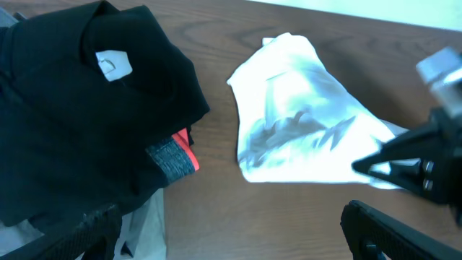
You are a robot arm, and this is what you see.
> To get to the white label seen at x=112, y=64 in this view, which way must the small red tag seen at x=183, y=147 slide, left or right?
Left
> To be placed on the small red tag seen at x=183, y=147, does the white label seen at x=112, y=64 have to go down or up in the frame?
Down
